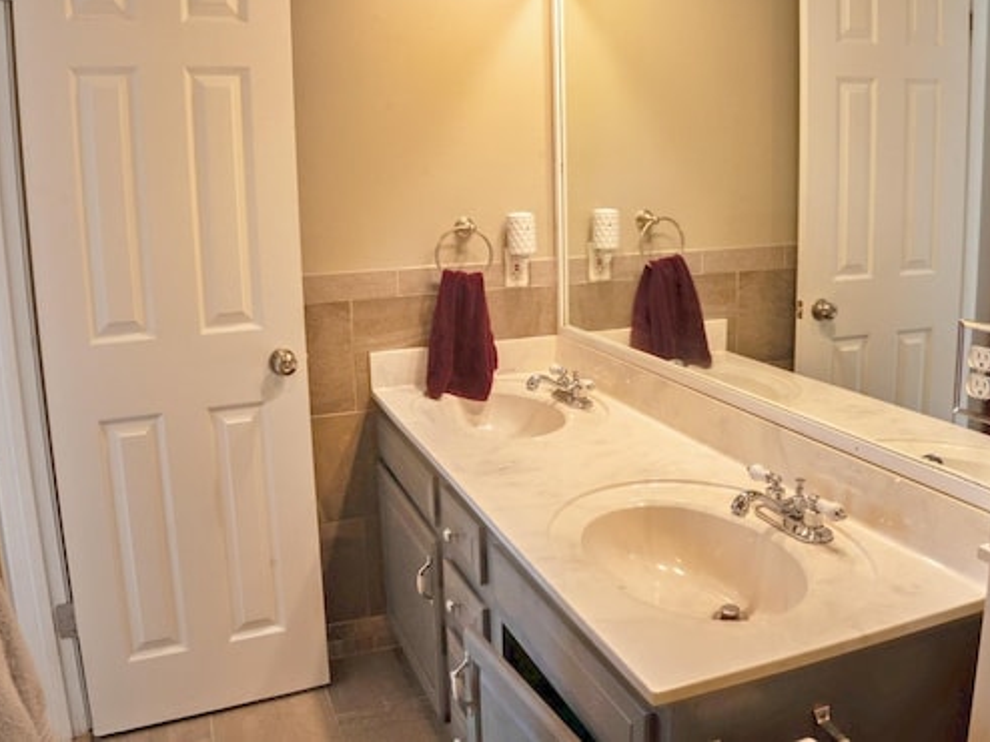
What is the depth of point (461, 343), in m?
2.377
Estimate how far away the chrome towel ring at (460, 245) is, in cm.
245.1
